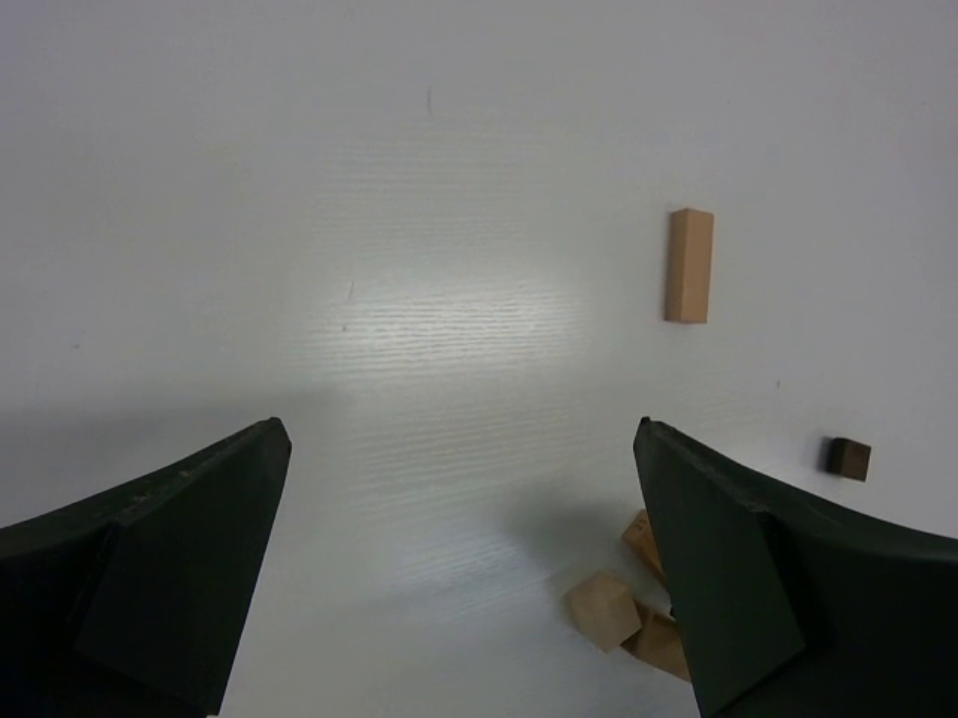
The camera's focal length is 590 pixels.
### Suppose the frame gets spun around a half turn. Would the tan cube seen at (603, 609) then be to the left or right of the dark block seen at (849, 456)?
right

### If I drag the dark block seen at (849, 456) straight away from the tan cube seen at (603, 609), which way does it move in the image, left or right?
right

